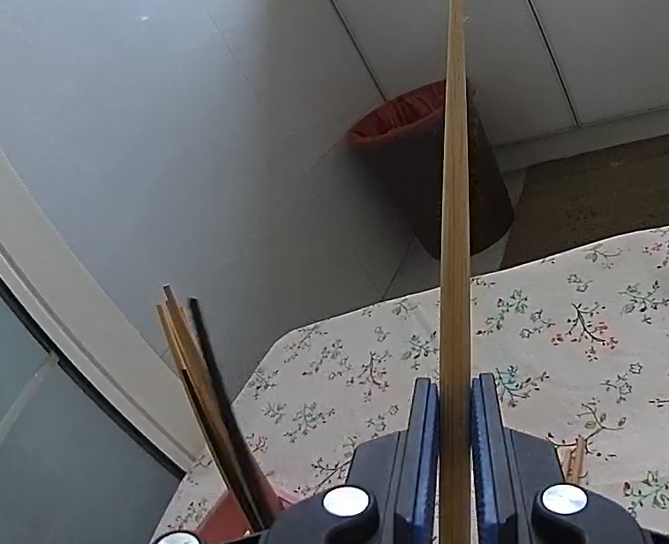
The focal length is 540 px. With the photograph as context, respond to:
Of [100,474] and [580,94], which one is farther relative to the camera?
[580,94]

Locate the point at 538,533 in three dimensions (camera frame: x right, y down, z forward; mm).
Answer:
(30, 41, 73)

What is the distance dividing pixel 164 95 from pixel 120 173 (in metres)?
0.147

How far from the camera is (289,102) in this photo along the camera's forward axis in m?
0.972

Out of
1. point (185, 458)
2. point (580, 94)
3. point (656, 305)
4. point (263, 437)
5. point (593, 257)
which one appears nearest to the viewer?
point (656, 305)

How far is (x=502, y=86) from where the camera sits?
3.475 ft

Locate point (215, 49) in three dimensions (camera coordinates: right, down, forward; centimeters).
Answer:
(-21.2, -36.3, 84.4)

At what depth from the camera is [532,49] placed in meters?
0.975

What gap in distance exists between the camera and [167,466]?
22.26 inches

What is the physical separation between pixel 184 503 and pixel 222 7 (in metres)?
0.772

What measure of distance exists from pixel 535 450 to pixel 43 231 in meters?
0.523

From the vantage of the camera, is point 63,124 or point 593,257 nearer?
point 593,257

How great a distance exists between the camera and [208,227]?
0.804m

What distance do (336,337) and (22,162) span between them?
44.2 cm

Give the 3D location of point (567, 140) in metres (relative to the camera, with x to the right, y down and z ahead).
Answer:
(0.499, -0.289, 1.082)

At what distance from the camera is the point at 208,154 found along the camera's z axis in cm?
82.0

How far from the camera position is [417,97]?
1096 millimetres

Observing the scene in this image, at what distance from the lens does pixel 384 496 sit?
0.085m

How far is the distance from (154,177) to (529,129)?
79.2 cm

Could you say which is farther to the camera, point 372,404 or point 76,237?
point 76,237

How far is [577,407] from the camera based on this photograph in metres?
0.345

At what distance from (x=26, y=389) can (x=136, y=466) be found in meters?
0.150

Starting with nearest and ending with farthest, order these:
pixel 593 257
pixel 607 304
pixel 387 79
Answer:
pixel 607 304 < pixel 593 257 < pixel 387 79
